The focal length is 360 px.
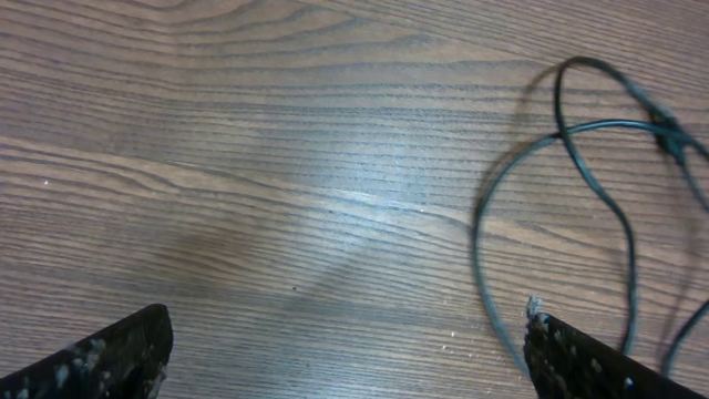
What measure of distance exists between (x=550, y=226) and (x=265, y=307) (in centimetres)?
20.9

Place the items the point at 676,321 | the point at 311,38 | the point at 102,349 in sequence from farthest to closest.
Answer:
the point at 676,321
the point at 311,38
the point at 102,349

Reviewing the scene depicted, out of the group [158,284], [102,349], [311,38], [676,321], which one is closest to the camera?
[102,349]

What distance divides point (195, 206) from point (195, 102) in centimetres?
6.7

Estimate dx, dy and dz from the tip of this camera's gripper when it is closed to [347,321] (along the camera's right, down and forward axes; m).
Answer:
(-0.005, 0.046, 0.142)

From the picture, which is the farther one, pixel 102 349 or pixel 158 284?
pixel 158 284

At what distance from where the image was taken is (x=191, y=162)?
22.7 centimetres

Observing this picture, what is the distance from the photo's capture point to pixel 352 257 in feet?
0.786

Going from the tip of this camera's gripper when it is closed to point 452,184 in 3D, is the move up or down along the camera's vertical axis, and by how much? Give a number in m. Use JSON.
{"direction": "up", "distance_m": 0.045}

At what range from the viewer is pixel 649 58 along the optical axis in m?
0.283

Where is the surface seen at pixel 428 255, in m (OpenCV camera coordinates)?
(0.050, 0.038, 0.248)

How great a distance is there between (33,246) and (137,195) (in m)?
0.065

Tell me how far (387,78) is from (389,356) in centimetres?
18.9

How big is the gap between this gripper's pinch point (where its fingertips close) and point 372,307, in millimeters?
150

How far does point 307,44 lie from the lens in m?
0.242

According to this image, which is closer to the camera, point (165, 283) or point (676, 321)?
point (165, 283)

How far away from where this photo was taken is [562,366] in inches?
3.13

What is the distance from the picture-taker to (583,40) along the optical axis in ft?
0.902

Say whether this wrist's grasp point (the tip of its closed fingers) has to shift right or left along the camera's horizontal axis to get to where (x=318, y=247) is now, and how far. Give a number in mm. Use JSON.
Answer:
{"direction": "left", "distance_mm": 23}

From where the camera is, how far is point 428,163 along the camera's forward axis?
25.1 cm

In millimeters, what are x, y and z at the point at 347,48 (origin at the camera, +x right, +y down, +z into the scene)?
(-6, -104, 246)

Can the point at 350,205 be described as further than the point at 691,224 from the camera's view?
No

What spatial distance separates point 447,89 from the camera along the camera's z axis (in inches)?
10.08

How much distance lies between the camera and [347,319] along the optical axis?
0.778ft

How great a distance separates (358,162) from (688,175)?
26.6 centimetres

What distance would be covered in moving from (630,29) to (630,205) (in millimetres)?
140

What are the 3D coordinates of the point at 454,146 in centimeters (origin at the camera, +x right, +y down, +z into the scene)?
(7.0, -3.8, 25.5)
